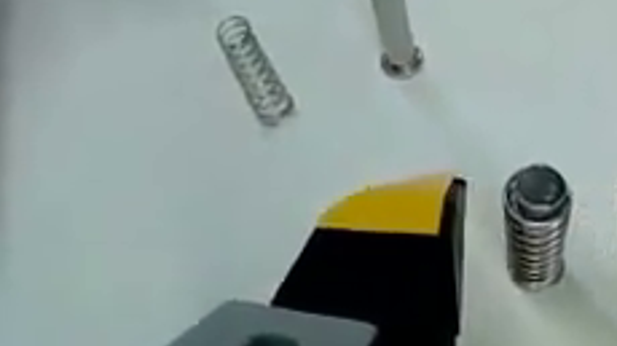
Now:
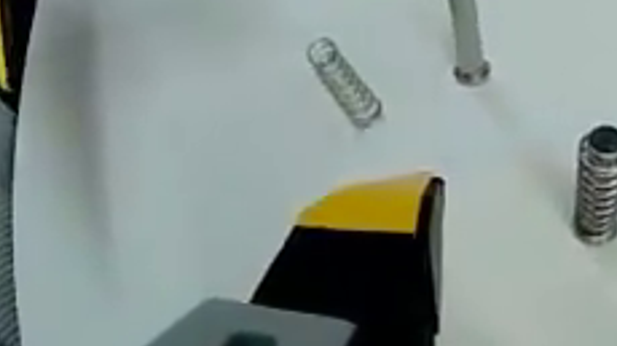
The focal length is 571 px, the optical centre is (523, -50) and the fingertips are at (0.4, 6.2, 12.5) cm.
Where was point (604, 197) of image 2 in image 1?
[539, 244]
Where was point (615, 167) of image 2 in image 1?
[551, 220]
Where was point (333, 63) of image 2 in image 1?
[245, 45]
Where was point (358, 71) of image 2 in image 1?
[270, 57]
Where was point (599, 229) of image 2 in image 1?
[537, 275]
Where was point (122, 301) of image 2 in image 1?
[14, 308]
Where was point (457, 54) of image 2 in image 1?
[383, 41]
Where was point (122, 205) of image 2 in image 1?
[19, 195]
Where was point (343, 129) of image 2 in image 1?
[251, 125]
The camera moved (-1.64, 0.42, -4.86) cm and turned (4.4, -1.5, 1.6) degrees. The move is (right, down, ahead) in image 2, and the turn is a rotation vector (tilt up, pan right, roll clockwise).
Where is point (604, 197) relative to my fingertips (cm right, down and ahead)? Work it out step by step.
Same point in image 1: (539, 244)
Lens distortion: large, but it mostly cancels out here
With the camera's turn undone = (539, 244) rotated by (-4.4, 1.5, -1.6) degrees = (564, 301)
Parallax in y = 301 - 197 = 104 px
Pixels from centre = 301 - (-50) = 351 px
Depth = (focal length * move down - pixels from centre * move ahead) / parallax = (571 * 0.42 - 351 * (-4.86)) / 104 = (239.82 - (-1705.86)) / 104 = 1945.68 / 104 = 18.7 cm
Right of the camera ~ 2.9 cm
Down from the camera ~ 8.8 cm
Offset = (right, down, depth) - fingertips = (2.9, 8.8, 18.7) - (0.4, 6.2, 12.5) = (2.5, 2.6, 6.2) cm
Between the fingers? no
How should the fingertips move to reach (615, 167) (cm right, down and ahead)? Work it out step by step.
Same point in image 1: (551, 220)
Lens distortion: large, but it mostly cancels out here
With the camera's turn undone = (551, 220) rotated by (-4.4, 1.5, -1.6) degrees = (576, 275)
Parallax in y = 275 - 167 = 108 px
Pixels from centre = 275 - (-50) = 325 px
Depth = (focal length * move down - pixels from centre * move ahead) / parallax = (571 * 0.42 - 325 * (-4.86)) / 108 = (239.82 - (-1579.5)) / 108 = 1819.32 / 108 = 16.8 cm
Right of the camera ~ 2.9 cm
Down from the camera ~ 6.9 cm
Offset = (right, down, depth) - fingertips = (2.9, 6.9, 16.8) - (0.4, 6.2, 12.5) = (2.5, 0.7, 4.3) cm
Between the fingers? no
